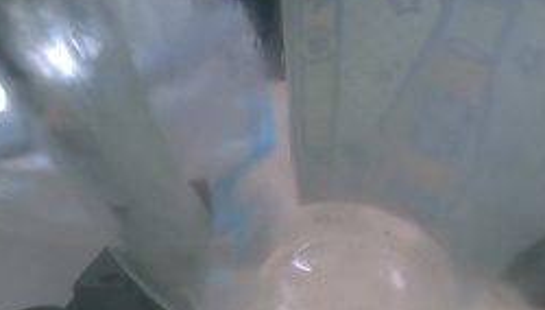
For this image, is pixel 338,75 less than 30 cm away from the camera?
Yes
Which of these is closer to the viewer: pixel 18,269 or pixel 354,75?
pixel 18,269
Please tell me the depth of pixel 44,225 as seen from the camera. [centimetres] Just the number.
15.8
